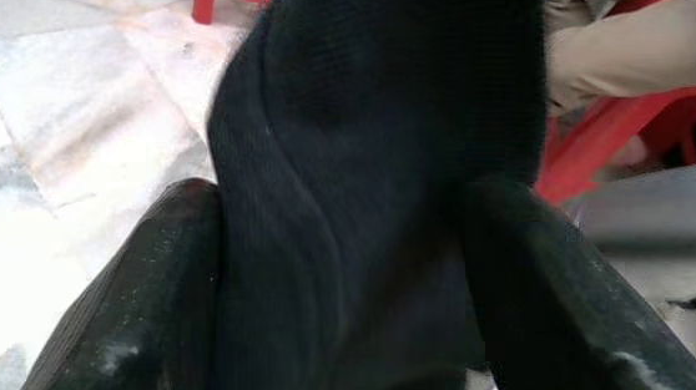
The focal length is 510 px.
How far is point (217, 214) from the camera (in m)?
0.08
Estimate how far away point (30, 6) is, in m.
1.15
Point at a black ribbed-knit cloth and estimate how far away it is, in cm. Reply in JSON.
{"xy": [382, 87], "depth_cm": 8.8}
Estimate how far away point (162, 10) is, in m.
1.22
